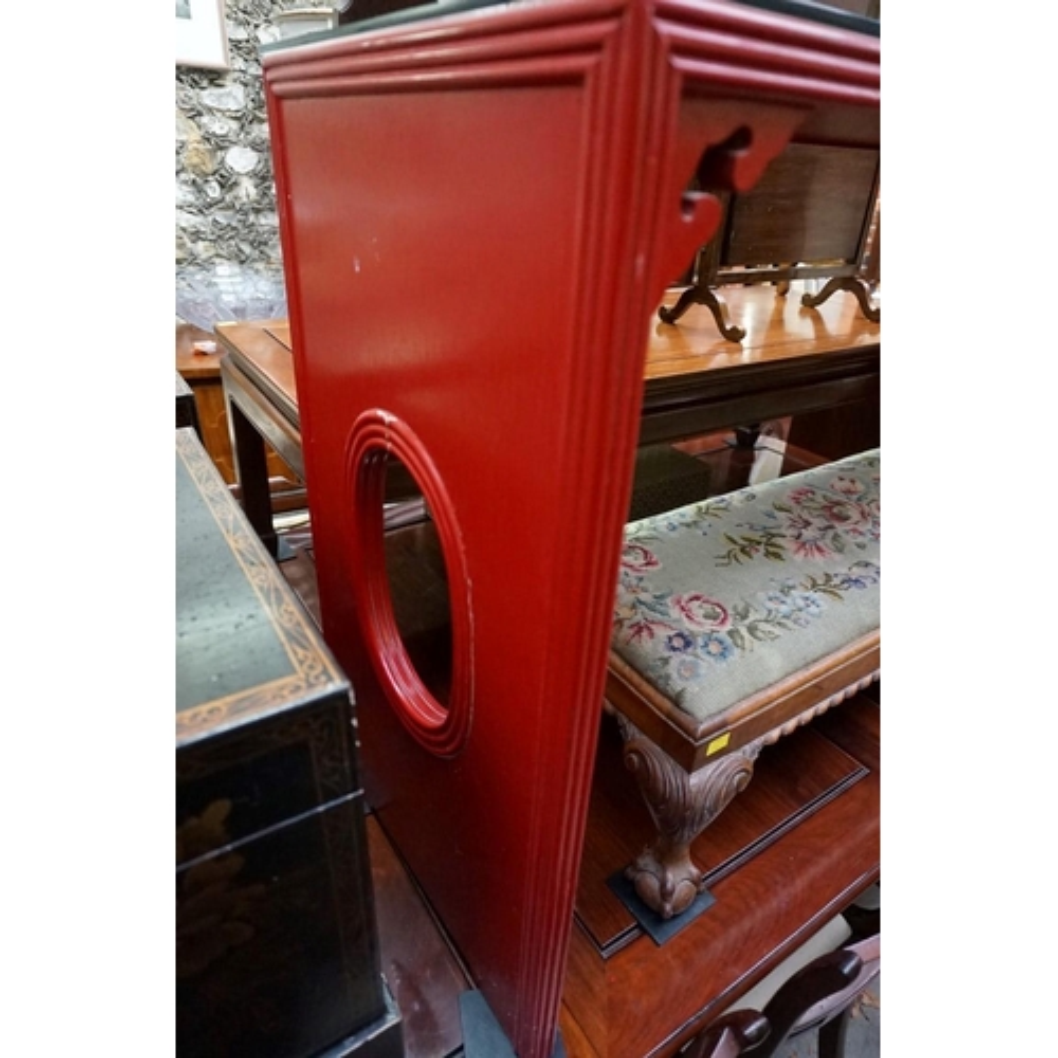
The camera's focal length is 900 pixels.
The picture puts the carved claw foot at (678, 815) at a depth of 122 cm.
